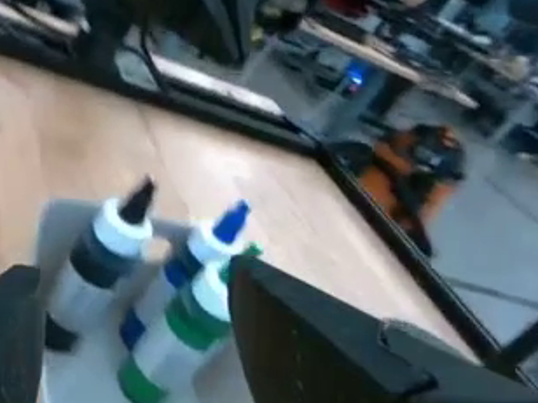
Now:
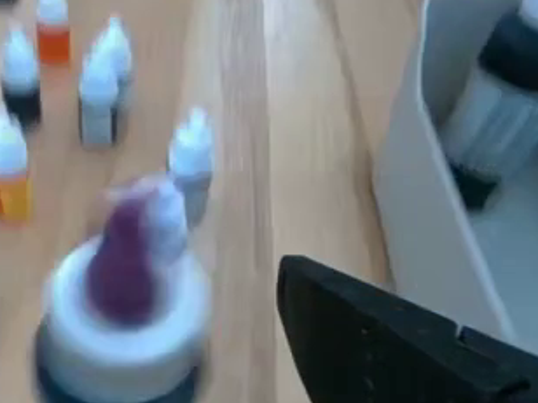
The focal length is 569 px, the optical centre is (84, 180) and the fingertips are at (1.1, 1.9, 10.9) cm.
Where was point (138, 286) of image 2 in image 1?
out of view
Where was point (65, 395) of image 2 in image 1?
out of view
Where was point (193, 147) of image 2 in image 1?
out of view
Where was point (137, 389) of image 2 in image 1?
out of view
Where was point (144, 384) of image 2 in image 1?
out of view
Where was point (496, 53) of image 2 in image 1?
[79, 253]
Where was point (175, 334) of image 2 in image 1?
out of view
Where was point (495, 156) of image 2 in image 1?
[77, 319]
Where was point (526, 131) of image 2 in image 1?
[94, 306]
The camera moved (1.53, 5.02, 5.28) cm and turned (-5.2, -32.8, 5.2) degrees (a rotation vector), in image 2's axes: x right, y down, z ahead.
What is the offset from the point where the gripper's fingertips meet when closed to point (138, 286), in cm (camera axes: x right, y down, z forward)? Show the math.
Same point in image 1: out of view, so can't triangulate
Depth by eye ≈ 8.5 cm
Right of the camera = (x − centre x) × depth / focal length = (138 − 84) × 8.5 / 569 = 0.8 cm
Down from the camera = (y − centre y) × depth / focal length = (286 − 180) × 8.5 / 569 = 1.6 cm
From the fingertips = (right, down, depth) − fingertips = (0.8, 1.6, 8.5) − (1.1, 1.9, 10.9) = (-0.3, -0.3, -2.4) cm
Between the fingers? maybe
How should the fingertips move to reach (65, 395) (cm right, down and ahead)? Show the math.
Same point in image 1: out of view, so can't triangulate
Depth by eye ≈ 9.7 cm
Right of the camera = (x − centre x) × depth / focal length = (65 − 84) × 9.7 / 569 = -0.3 cm
Down from the camera = (y − centre y) × depth / focal length = (395 − 180) × 9.7 / 569 = 3.7 cm
From the fingertips = (right, down, depth) − fingertips = (-0.3, 3.7, 9.7) − (1.1, 1.9, 10.9) = (-1.4, 1.8, -1.2) cm
Between the fingers? maybe
